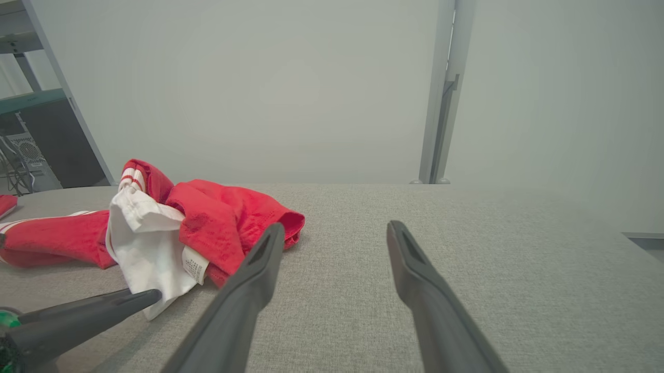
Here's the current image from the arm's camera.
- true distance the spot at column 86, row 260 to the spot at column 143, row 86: 58.3 cm
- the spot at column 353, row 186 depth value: 41.6 cm
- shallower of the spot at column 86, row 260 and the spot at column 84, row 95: the spot at column 86, row 260
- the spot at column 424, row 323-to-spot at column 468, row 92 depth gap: 50.9 cm
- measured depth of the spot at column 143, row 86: 63.9 cm
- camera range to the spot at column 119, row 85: 64.2 cm
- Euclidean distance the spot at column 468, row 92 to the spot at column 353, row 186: 39.5 cm
